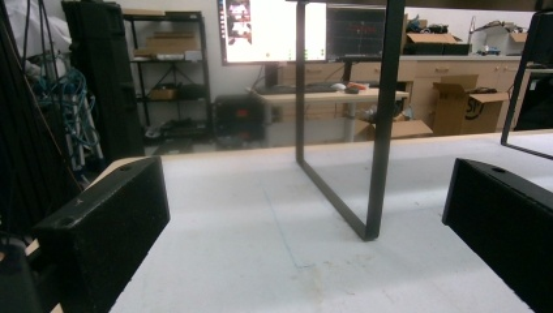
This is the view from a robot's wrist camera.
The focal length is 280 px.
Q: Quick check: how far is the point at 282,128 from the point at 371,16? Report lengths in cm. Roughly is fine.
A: roughly 86cm
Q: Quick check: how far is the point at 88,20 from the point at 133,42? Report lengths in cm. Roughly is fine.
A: roughly 106cm
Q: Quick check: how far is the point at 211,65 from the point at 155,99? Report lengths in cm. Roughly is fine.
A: roughly 66cm
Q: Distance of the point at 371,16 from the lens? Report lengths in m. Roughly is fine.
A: roughly 1.70m
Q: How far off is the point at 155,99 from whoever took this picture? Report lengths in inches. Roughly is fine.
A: roughly 110in
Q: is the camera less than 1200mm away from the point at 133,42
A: no
